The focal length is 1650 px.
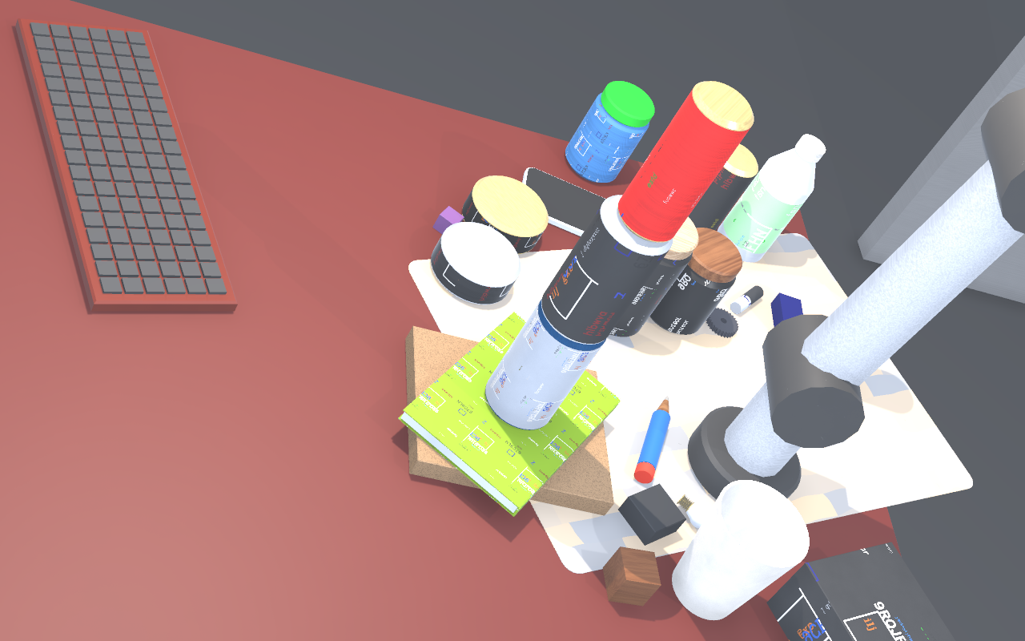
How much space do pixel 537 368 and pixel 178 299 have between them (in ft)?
1.044

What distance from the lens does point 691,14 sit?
3.633 m

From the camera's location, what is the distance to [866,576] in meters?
1.484

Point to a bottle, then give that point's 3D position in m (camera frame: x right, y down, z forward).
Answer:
(773, 199), at (0.282, -0.131, 1.779)

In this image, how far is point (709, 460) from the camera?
1555 mm

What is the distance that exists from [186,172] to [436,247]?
25.0 centimetres

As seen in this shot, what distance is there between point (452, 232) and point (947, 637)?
0.597 metres

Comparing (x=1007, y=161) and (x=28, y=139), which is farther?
(x=28, y=139)

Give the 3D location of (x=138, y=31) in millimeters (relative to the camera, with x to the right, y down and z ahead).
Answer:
(-373, -288, 1641)

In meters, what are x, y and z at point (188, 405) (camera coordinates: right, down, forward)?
(-0.271, 0.071, 1.377)

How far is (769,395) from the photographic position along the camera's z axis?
1499mm

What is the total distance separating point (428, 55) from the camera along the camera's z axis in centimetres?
311.6

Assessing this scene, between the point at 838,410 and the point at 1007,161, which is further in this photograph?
the point at 838,410

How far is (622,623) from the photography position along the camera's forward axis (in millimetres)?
1420

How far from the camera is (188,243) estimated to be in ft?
4.842

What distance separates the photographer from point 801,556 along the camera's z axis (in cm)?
140.7

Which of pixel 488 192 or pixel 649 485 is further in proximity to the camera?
pixel 488 192

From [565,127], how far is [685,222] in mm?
1565

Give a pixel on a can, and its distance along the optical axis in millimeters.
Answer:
(685, 161), 1258 millimeters
